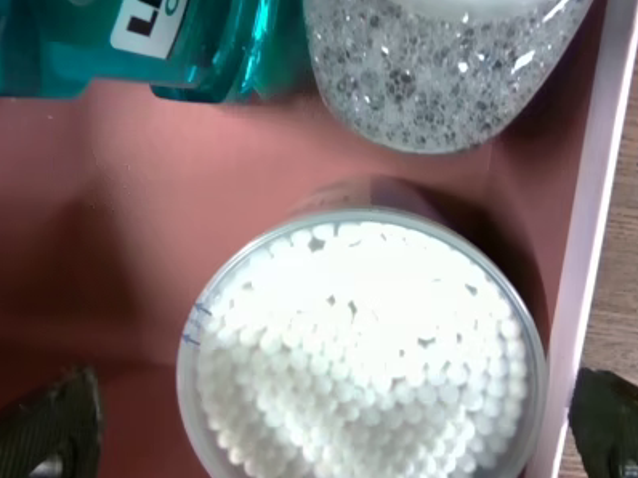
Which direction and how far sideways to align the fingertips with the box at (x=50, y=217)? I need it in inches. Answer in JSON. Use signs: + is left.
=> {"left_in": 4.5}
Gripper-to-container at (x=339, y=209) alignment offset, please. I need it in inches. Answer in JSON. Count left and down as positive.
=> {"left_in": 0.1, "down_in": -1.0}
What is the distance between the camera and the box at (x=50, y=217)? I need it in inches. Answer in JSON.
=> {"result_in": 7.8}
How far forward until the jaws are level with the container at (x=339, y=209)? I need it in inches. Answer in JSON.
=> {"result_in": 1.0}
